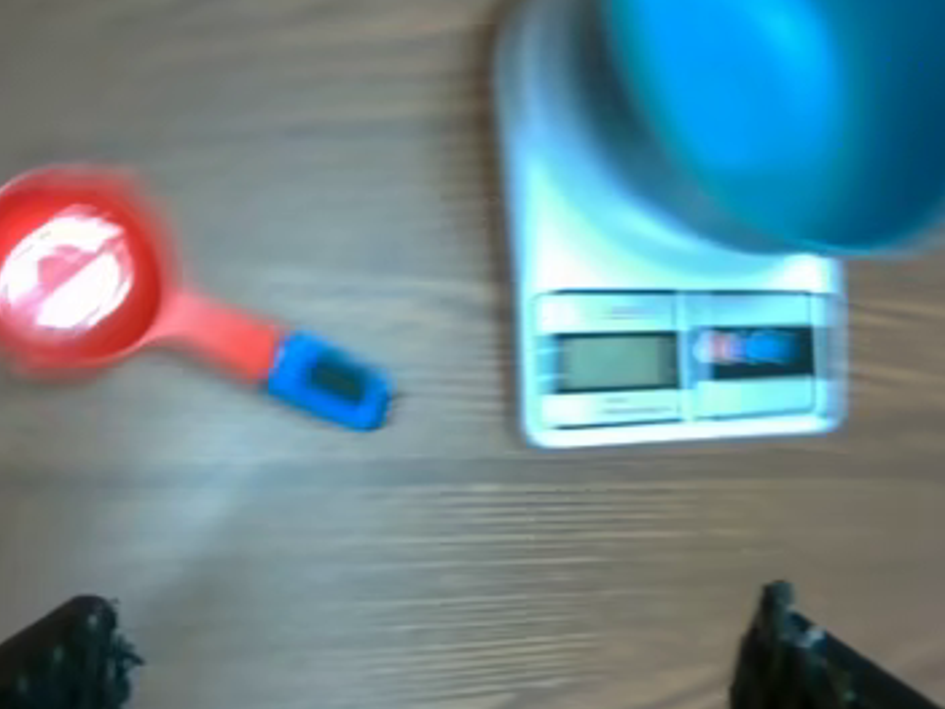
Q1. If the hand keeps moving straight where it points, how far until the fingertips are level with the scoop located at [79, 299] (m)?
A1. Around 0.193 m

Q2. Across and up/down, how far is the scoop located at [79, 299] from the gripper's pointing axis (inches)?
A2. Left 4.7 in, down 1.7 in

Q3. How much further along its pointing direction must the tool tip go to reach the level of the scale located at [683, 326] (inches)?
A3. Around 10.3 in

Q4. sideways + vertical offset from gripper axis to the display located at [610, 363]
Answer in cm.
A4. Right 6.8 cm, down 9.4 cm

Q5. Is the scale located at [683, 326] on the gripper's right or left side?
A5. Right

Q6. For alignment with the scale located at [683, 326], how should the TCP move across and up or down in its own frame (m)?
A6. Right 0.101 m, down 0.086 m

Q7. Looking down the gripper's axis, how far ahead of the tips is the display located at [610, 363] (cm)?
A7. Around 24.4 cm

